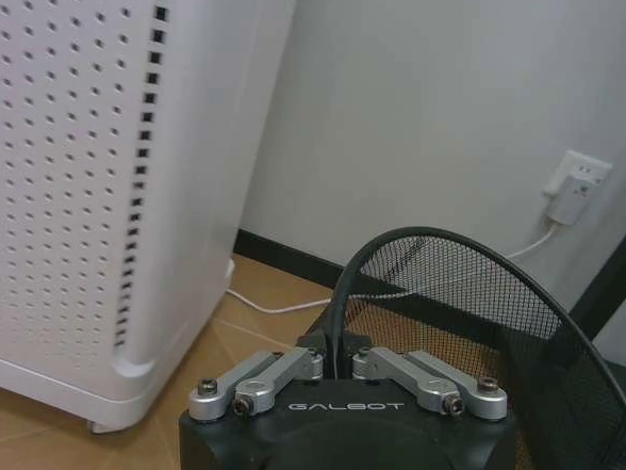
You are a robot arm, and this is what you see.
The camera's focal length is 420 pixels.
Prompt: Distance from the white appliance located at (x=85, y=176) to the point at (x=556, y=281)? Reply in plain English.
Response: Just about 34.0 inches.

Prompt: How do the point at (x=438, y=199) and the white appliance located at (x=85, y=176) compare, which is closer to the camera? Reply in plain English.
Response: The white appliance located at (x=85, y=176) sits closer.

Prompt: I want to know how far the point at (x=82, y=400) is from the camera. Reply in plain English.
Response: Somewhere near 17.0 inches.

Prompt: Tell me how far into the scene the point at (x=401, y=155) sits, measured from the camera. Reply in plain English.
Response: Looks like 31.9 inches.

Prompt: What is the distance between the camera and the point at (x=352, y=42)? Reply in plain English.
Response: About 29.5 inches from the camera.

Prompt: How much is the distance from the point at (x=170, y=289) to the point at (x=511, y=354)? Reply in plain English.
Response: ~25.2 inches

Prompt: In this photo, does the point at (x=170, y=289) lie less than 10 inches from the point the shot was taken from? Answer yes or no.
Response: No

Prompt: How far does the point at (x=556, y=281) lie from the point of view of this shot? Reply in plain English.
Response: 33.3 inches, roughly.

